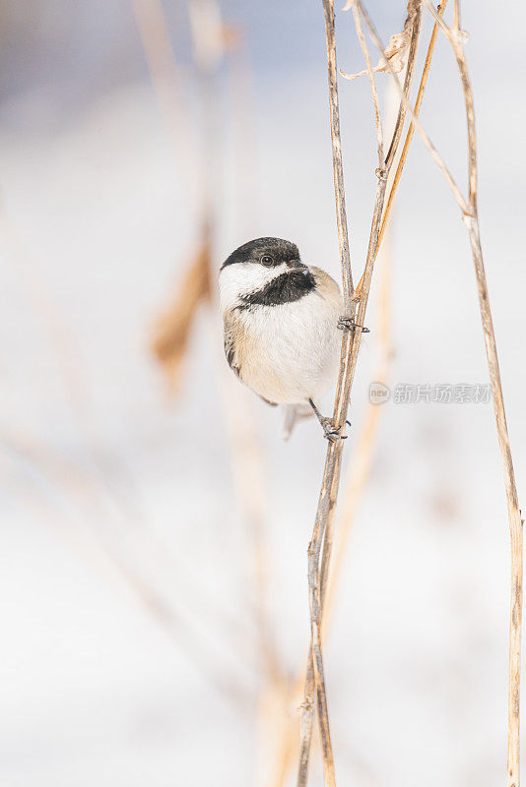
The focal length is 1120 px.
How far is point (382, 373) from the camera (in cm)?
39.7
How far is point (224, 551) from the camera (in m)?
0.516
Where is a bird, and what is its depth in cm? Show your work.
Location: (282, 328)
Edges: (256, 239), (327, 438)
Size in the image = sqrt((327 - 256)**2 + (438 - 239)**2) = 211 px
True size ~ 8.2 cm
Depth = focal length * true size / size in the image = 1120 * 8.2 / 211 = 43.5 cm
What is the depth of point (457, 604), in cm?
49.0
